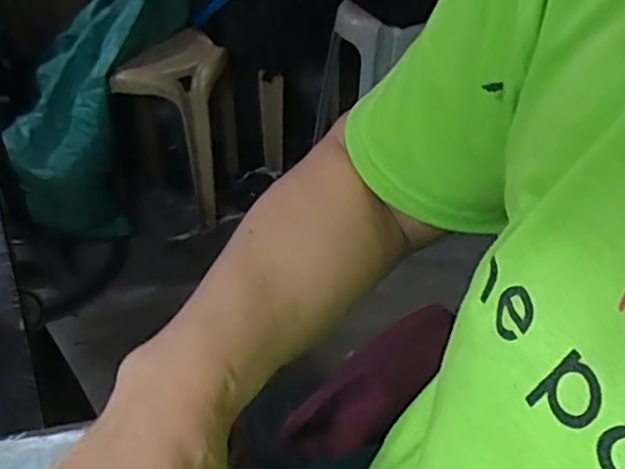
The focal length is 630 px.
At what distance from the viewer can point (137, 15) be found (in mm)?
1492

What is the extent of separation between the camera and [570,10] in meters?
0.211

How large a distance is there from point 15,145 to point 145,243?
392mm

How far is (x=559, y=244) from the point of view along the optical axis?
8.05 inches

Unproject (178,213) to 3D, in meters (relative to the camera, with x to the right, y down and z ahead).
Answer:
(-0.367, -0.057, 1.725)

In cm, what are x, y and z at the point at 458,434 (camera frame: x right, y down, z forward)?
(5.1, 7.1, 22.1)

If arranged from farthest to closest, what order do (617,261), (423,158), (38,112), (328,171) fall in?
(38,112) → (328,171) → (423,158) → (617,261)

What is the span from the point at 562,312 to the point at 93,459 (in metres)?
0.176

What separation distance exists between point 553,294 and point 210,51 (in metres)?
1.409

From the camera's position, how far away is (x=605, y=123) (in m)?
0.195

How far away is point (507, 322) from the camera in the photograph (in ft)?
0.713

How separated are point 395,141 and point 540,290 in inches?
4.97

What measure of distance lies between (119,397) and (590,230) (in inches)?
7.42

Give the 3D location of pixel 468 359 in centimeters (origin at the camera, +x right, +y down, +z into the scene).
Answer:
(5.7, 4.5, 23.0)

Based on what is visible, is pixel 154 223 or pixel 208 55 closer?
pixel 208 55

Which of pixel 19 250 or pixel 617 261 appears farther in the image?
pixel 19 250

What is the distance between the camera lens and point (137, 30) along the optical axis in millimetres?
1470

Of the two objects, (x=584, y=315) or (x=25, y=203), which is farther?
(x=25, y=203)

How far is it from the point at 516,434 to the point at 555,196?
77 millimetres

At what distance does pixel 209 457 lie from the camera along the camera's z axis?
24.0cm

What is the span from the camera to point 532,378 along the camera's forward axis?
20.1 cm

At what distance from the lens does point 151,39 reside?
1495mm

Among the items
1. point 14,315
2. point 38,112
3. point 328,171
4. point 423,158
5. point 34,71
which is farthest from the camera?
point 34,71
